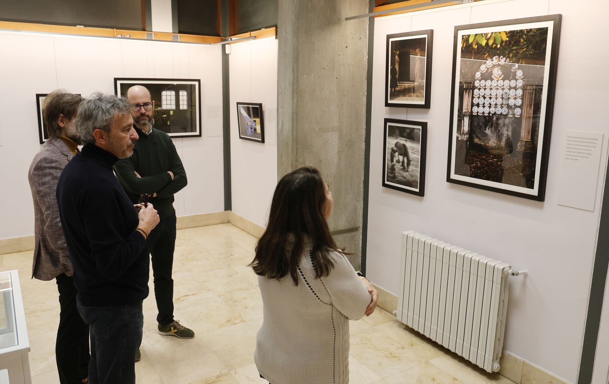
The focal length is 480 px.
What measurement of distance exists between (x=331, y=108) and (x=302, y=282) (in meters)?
3.17

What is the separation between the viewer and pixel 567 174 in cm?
334

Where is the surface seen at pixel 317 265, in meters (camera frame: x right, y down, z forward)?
(0.05, 0.31, 2.03)

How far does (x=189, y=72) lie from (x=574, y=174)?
6230 millimetres

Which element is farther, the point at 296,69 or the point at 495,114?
the point at 296,69

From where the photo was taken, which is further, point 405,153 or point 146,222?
point 405,153

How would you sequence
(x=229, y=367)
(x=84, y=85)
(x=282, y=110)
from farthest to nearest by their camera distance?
(x=84, y=85)
(x=282, y=110)
(x=229, y=367)

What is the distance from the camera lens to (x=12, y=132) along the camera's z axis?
6.63 meters

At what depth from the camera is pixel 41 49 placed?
666cm

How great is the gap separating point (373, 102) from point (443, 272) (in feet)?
6.21

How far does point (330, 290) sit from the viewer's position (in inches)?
81.0

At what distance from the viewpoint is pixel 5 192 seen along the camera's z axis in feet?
22.1

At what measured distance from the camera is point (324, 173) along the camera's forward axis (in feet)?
16.5

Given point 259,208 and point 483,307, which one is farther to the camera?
point 259,208

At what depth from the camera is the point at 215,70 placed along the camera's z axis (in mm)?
8148

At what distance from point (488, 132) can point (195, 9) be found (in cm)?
563

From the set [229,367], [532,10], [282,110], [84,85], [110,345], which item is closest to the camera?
[110,345]

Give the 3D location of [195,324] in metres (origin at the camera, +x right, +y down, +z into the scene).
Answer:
(-1.12, 1.35, 4.88)

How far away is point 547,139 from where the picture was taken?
3408 mm

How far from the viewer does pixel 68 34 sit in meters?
6.72

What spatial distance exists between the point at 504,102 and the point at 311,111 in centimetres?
187

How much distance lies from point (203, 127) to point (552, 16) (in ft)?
19.6

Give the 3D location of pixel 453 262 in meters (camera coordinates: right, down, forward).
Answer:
(1.28, 0.61, 4.09)
